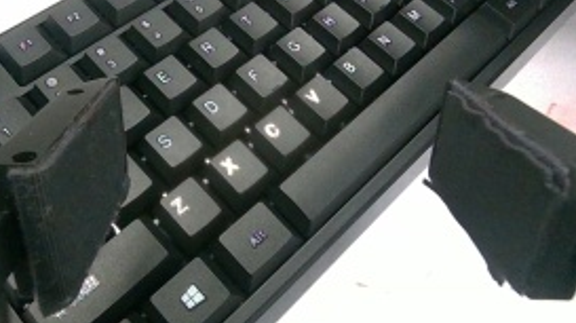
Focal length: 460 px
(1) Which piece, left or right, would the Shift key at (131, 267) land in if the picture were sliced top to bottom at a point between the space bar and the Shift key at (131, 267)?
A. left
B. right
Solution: A
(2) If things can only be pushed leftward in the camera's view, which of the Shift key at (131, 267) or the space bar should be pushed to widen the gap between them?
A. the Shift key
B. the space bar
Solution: A
